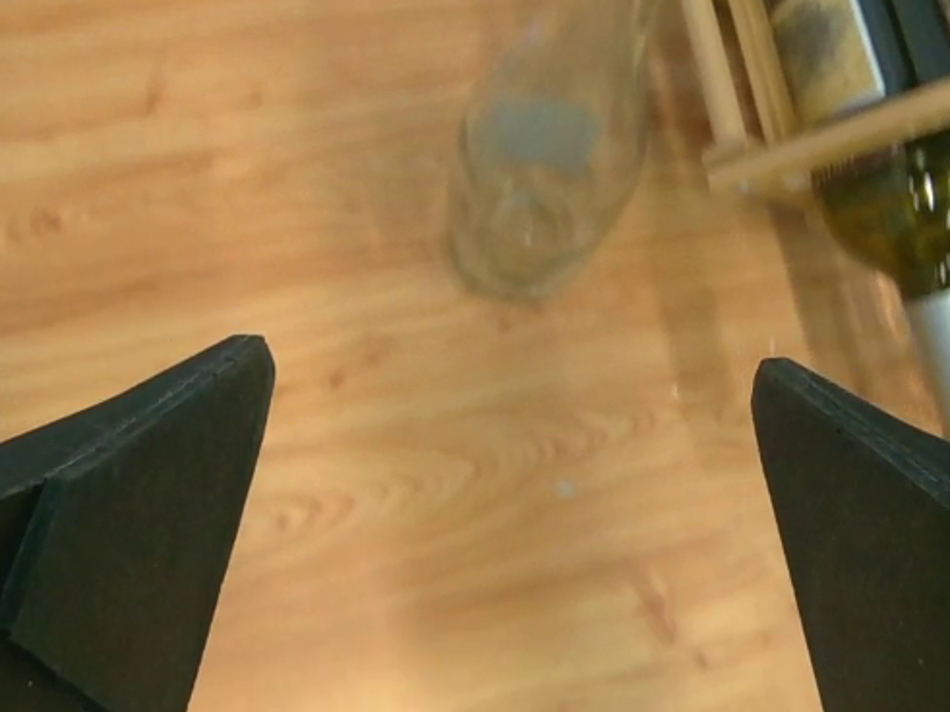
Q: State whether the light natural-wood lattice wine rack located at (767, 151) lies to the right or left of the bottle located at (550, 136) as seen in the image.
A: right
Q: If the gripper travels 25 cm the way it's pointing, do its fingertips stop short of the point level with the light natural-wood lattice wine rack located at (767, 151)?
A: no
